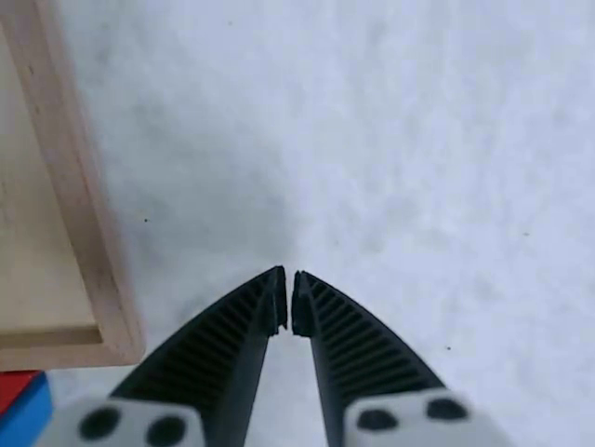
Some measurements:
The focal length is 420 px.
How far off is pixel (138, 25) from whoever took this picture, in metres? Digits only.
0.109
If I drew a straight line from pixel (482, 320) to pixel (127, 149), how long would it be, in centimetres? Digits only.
12.3
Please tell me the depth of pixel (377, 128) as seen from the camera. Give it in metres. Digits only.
0.117
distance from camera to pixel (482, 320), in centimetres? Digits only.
13.9
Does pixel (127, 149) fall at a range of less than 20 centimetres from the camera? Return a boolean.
True
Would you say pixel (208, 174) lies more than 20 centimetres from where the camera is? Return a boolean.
False
